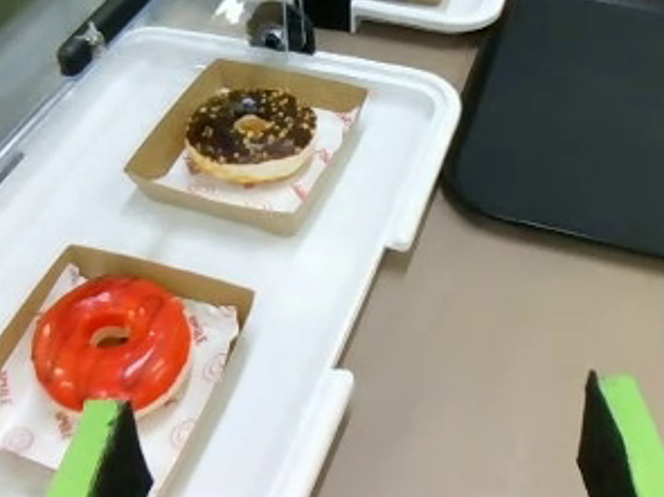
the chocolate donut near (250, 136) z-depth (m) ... 0.57
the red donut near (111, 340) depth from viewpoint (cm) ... 45
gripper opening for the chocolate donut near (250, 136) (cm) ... 9
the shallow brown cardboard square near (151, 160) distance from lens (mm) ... 569
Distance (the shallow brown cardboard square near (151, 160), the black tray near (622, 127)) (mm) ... 361
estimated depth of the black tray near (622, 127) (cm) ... 61
